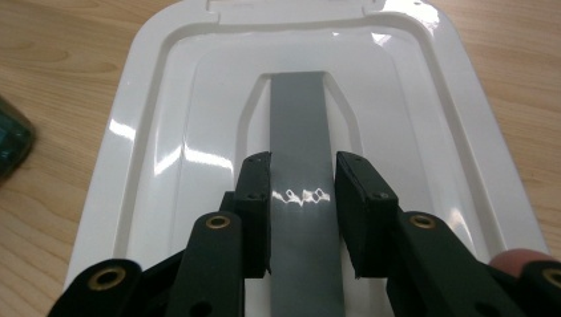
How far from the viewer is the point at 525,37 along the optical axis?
20.9 cm

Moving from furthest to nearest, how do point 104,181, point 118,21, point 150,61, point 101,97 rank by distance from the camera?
1. point 118,21
2. point 101,97
3. point 150,61
4. point 104,181

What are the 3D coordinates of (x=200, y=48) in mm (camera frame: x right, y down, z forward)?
(-40, -55, 144)

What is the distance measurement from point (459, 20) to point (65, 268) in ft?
1.04

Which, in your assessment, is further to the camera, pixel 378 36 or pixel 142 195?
pixel 378 36

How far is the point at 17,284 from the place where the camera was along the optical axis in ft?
0.52

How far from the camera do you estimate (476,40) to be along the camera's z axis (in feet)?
0.70

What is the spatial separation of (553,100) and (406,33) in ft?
0.40

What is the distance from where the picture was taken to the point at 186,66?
13.9 cm

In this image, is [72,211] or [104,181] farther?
[72,211]

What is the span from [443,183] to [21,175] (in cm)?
24.4

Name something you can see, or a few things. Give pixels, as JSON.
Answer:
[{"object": "grey handle strip", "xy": [298, 125]}]

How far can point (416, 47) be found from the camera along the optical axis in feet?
0.45

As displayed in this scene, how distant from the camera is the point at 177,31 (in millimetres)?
142

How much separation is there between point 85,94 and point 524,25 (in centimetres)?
33.3

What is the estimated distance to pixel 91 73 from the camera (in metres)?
0.23

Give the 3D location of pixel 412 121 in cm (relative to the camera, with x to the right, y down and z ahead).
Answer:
(5.3, -1.5, 11.5)

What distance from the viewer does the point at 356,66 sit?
133 millimetres
